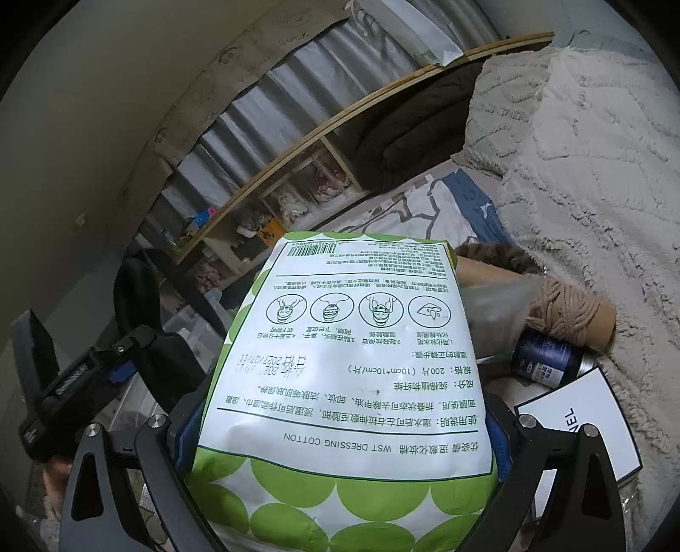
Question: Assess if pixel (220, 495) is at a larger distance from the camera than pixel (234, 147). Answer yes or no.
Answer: No.

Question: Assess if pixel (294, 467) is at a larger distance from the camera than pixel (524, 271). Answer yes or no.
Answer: No.

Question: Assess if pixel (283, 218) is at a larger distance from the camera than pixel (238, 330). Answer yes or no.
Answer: Yes.

